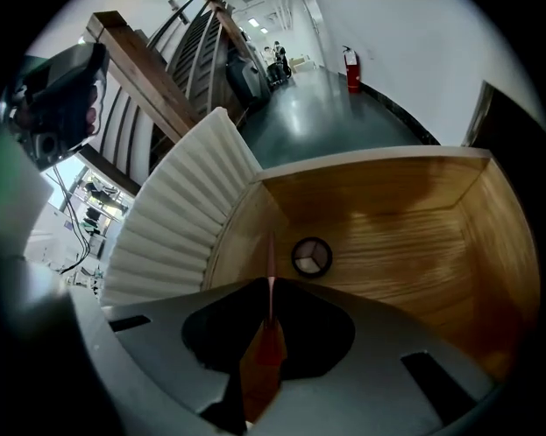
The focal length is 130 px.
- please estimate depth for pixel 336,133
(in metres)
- 0.705 metres.
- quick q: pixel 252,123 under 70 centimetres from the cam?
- Nope.
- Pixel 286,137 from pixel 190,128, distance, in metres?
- 0.646 metres.
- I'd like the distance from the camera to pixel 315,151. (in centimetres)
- 69.4 centimetres.
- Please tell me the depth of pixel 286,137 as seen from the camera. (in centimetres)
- 87.8 centimetres.
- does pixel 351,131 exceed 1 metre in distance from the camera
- Nope.
